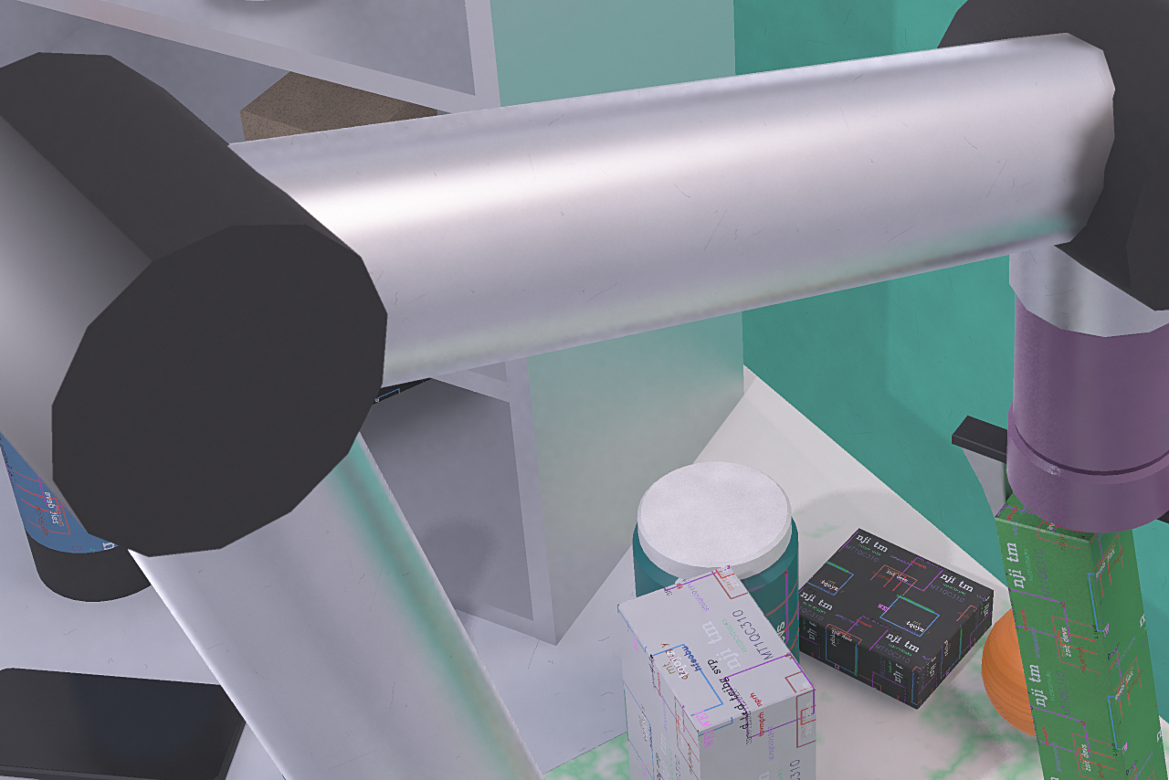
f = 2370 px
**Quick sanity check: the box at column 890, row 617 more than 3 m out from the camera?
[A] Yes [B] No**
B

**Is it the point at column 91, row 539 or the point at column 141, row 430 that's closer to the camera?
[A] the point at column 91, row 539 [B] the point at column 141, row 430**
B

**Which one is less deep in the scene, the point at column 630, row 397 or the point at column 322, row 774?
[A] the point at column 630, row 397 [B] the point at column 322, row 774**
B

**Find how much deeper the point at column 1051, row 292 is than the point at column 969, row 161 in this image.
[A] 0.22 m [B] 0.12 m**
B

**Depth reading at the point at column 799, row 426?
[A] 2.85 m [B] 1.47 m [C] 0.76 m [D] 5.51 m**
B

